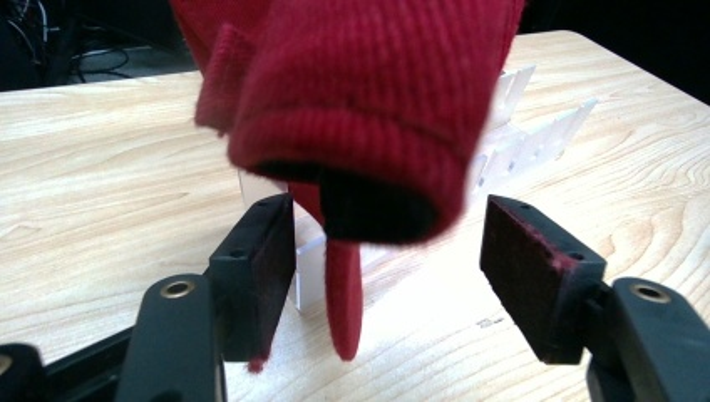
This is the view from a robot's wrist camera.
**Depth reading at pixel column 673, row 161?
(A) 14.7 in
(B) 10.4 in
(C) 20.8 in**
(A) 14.7 in

**Quick one: depth of pixel column 673, row 128?
(A) 11.5 in
(B) 8.0 in
(C) 5.6 in
(D) 16.5 in**
(D) 16.5 in

**For pixel column 379, row 384 and pixel column 47, row 66, whose distance to the camera is larger?
(A) pixel column 47, row 66
(B) pixel column 379, row 384**
(A) pixel column 47, row 66

